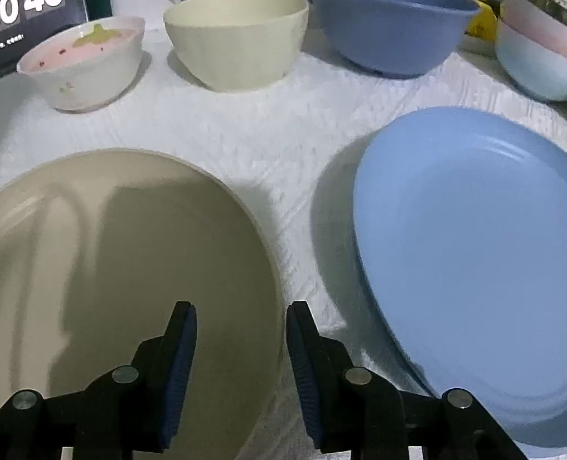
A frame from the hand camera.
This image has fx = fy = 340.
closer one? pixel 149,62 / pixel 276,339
pixel 276,339
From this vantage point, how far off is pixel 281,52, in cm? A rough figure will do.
around 23 centimeters
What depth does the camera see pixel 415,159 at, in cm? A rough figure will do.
around 18 centimeters
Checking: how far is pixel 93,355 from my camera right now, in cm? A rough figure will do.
around 12 centimeters
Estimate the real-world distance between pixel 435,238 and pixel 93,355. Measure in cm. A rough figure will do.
around 17 centimeters
